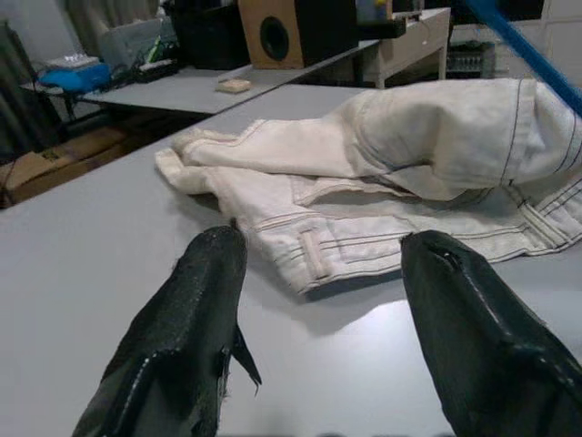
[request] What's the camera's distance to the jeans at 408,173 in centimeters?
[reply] 35.5 centimeters
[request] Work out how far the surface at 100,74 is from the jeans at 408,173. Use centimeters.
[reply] 124.3 centimeters
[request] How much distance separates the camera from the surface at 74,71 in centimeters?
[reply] 117.8 centimeters
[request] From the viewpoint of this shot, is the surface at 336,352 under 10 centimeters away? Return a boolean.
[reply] False
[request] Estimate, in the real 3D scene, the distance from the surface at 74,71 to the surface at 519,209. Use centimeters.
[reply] 134.2 centimeters
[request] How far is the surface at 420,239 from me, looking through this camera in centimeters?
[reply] 9.2 centimeters
